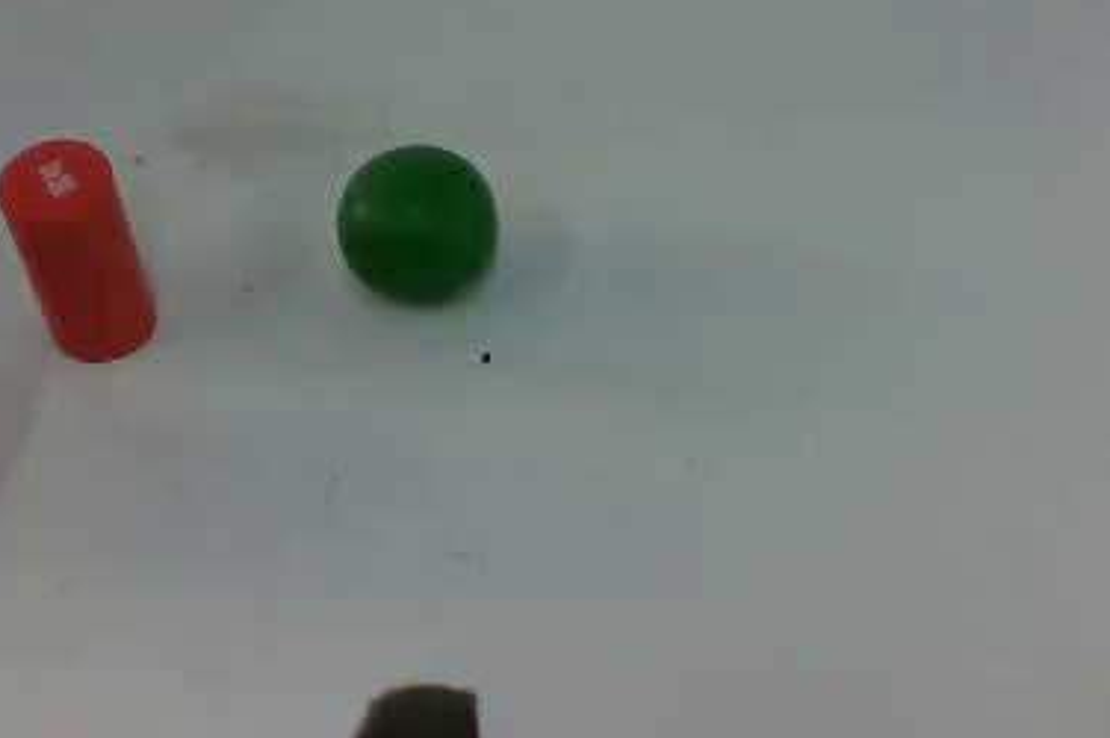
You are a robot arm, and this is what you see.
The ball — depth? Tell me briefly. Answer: The depth is 486 mm.
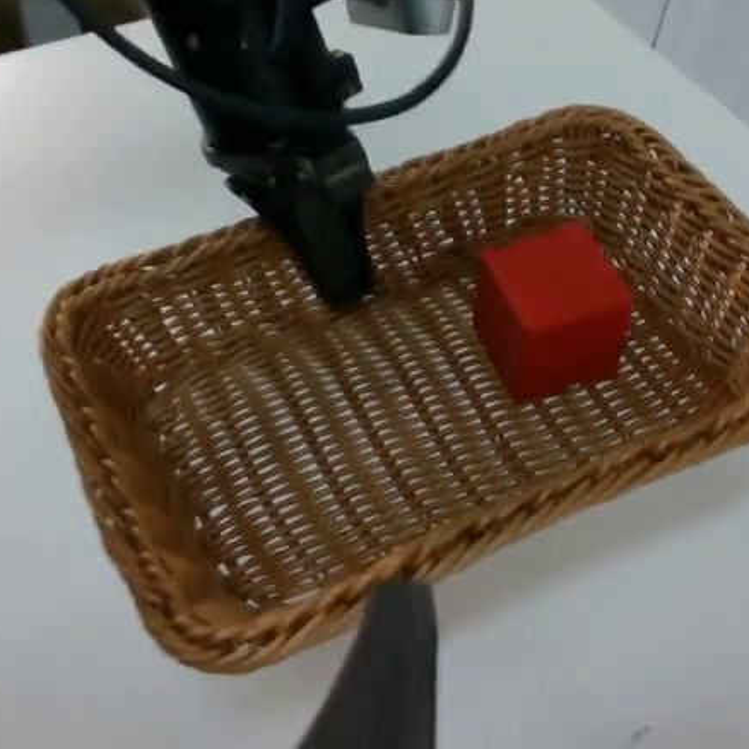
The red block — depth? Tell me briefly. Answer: The depth is 534 mm.
